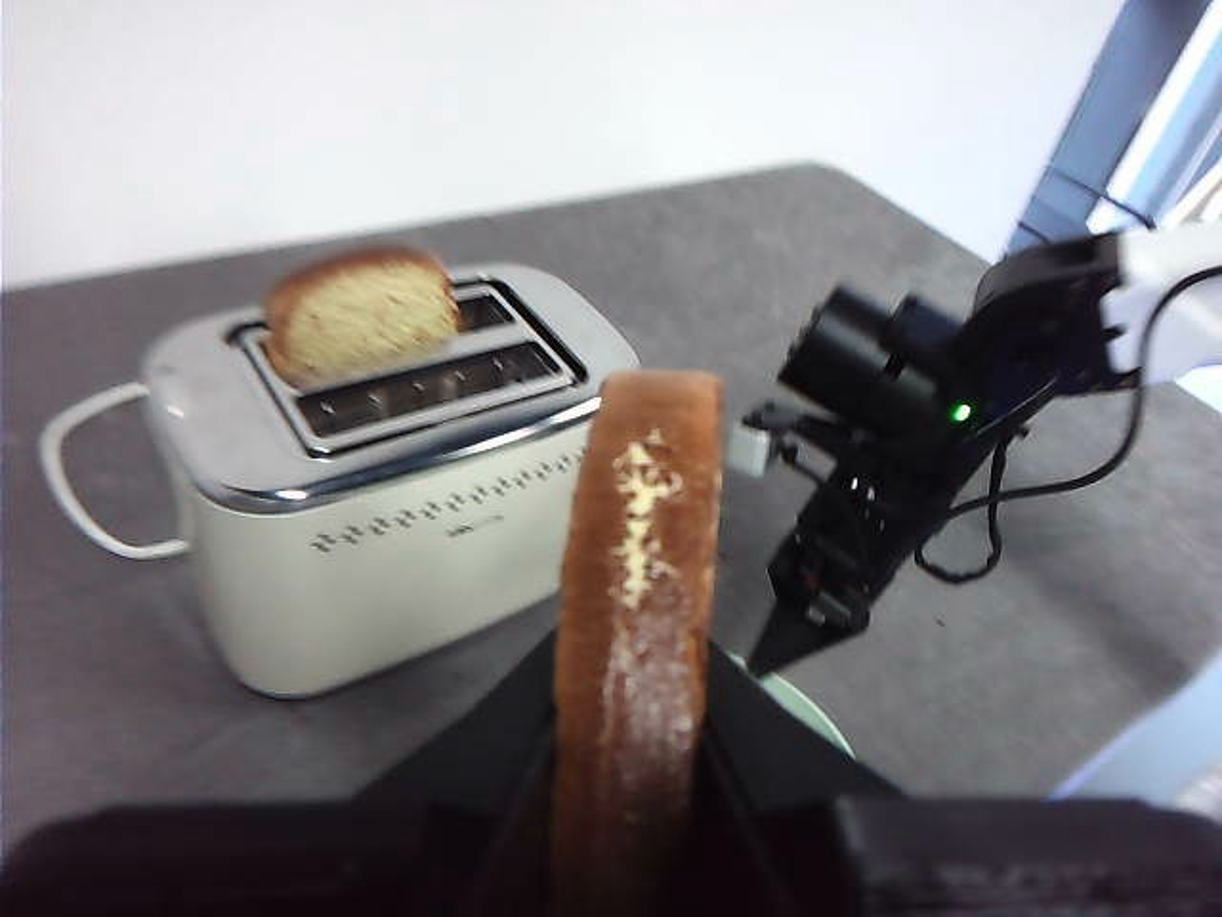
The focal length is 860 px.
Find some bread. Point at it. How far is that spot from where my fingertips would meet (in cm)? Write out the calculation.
Where the fingertips would meet: at (624, 634), depth ≈ 13.3 cm
Bread: at (640, 631), depth ≈ 8.8 cm
Ahead = object depth - fingertip depth = 8.8 - 13.3 = -4.5 cm
Right of the fingertips ≈ 0.2 cm
Down from the fingertips ≈ -0.9 cm
Distance = sqrt(ahead^2 + right^2 + down^2) = sqrt((-4.5)^2 + 0.2^2 + (-0.9)^2) = 4.6 cm
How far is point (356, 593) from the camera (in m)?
0.452
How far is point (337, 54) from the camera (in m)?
0.774
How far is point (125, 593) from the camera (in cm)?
54.5
